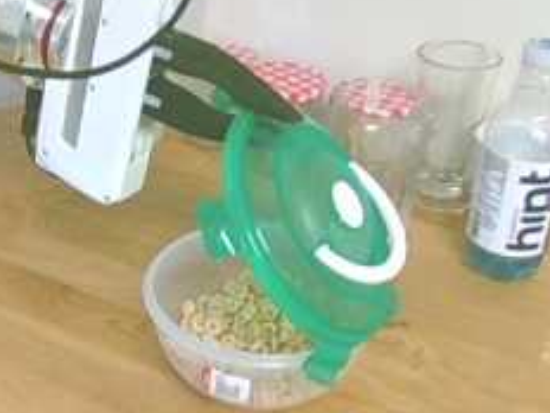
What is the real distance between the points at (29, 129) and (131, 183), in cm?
8.5
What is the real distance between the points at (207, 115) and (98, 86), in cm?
7.7
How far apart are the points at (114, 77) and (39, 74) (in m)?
0.063
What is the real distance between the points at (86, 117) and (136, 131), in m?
0.037
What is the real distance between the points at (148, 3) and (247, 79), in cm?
7.6
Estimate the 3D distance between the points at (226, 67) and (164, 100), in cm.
4.7
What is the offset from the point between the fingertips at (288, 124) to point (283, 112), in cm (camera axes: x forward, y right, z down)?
-1.3, -0.4, -0.6
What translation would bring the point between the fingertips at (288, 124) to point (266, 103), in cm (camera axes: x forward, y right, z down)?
-1.0, -1.4, -1.2
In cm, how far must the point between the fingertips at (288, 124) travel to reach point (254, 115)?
2.4
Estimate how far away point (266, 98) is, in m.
0.555
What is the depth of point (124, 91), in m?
0.594
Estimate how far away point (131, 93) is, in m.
0.593
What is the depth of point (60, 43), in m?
0.605
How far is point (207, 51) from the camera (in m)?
0.579
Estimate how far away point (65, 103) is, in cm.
62.5
